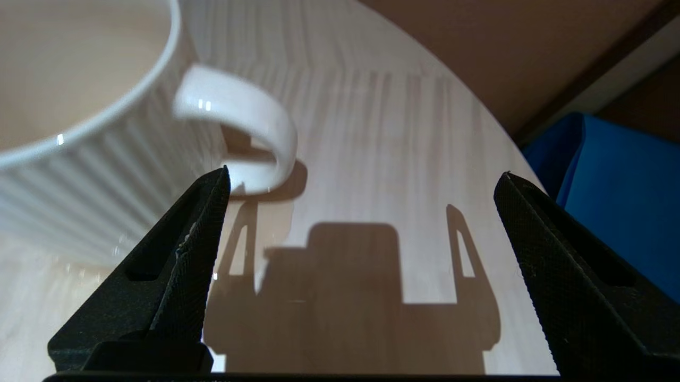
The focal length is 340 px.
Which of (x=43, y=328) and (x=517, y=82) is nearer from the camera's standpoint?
(x=43, y=328)

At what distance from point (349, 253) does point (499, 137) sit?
0.132 metres

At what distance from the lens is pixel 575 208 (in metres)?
0.413

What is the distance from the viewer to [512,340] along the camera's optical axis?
6.54 inches

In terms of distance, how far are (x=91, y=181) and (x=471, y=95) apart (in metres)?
0.228

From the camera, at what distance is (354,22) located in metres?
0.263

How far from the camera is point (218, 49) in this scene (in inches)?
9.07

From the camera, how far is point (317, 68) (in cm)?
23.6

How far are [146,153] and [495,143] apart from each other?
0.661ft

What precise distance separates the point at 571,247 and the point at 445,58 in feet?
1.229

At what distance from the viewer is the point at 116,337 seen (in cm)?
6.1

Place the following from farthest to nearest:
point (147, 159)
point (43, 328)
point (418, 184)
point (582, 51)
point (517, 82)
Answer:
point (517, 82)
point (582, 51)
point (418, 184)
point (43, 328)
point (147, 159)

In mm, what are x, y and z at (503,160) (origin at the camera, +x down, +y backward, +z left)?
(-20, -219, -104)

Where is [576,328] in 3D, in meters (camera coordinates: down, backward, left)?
(0.031, -0.078, -0.054)

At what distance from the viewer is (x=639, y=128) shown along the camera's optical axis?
17.74 inches

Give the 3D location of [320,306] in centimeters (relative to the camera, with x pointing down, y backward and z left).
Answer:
(5.5, -16.4, 1.0)

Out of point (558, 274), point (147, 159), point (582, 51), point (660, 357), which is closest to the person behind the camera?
point (660, 357)

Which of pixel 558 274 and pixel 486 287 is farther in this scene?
pixel 486 287

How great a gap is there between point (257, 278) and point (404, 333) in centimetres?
7.5

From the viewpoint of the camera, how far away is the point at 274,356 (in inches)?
5.99

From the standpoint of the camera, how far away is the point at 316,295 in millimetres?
166

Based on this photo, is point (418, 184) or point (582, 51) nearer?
point (418, 184)
